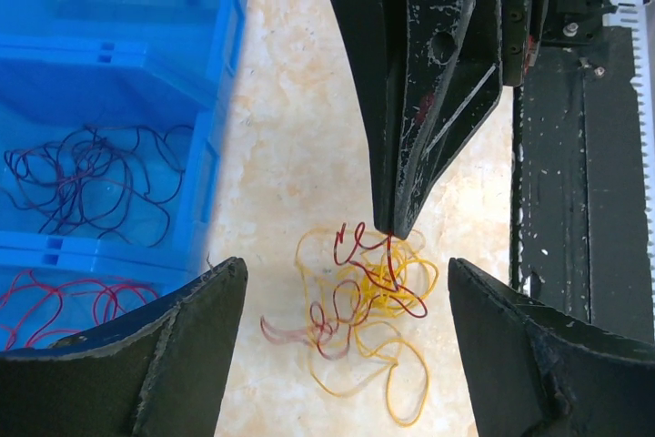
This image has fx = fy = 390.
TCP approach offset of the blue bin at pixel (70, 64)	0.197 metres
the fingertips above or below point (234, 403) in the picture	above
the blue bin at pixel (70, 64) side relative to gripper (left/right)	left
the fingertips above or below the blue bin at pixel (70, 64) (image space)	below
